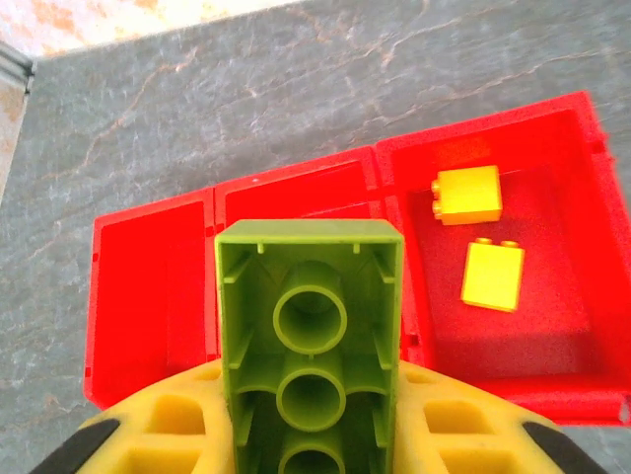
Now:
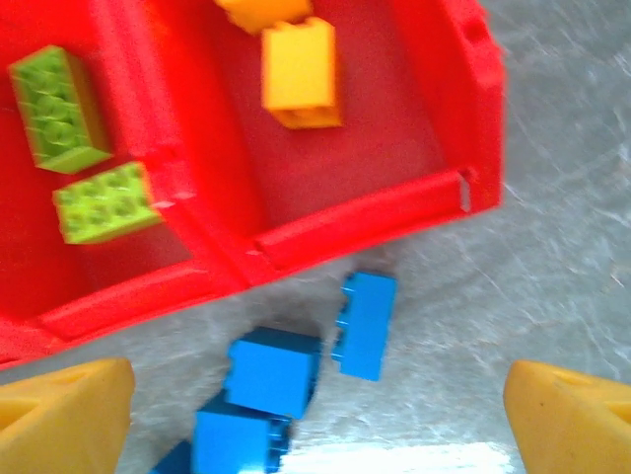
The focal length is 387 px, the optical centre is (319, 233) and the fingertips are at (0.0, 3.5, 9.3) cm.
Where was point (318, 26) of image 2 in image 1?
[514, 249]
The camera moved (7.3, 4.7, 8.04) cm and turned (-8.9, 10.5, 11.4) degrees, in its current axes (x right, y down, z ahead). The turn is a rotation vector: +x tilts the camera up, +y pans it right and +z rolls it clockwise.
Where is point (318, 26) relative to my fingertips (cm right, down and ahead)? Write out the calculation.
Same point in image 1: (514, 249)
Lens distortion: small
Without the rotation = (514, 249) rotated by (8.9, -10.5, -11.4) degrees = (427, 160)
Shift in y = 160 - 26 = 134 px
Pixels from centre = 160 - 233 = -73 px
Depth = (focal length × move down - pixels from centre × move ahead) / shift = (387 × 4.7 - (-73) × 8.04) / 134 = (1818.9 - (-586.92)) / 134 = 2405.82 / 134 = 18.0 cm
Right of the camera = (x - centre x) × depth / focal length = (318 - 319) × 18.0 / 387 = 0.0 cm
Down from the camera = (y - centre y) × depth / focal length = (26 - 233) × 18.0 / 387 = -9.6 cm
Offset = (right, down, depth) - fingertips = (0.0, -9.6, 18.0) - (0.0, 3.5, 9.3) = (0.0, -13.1, 8.7) cm
Between the fingers? no
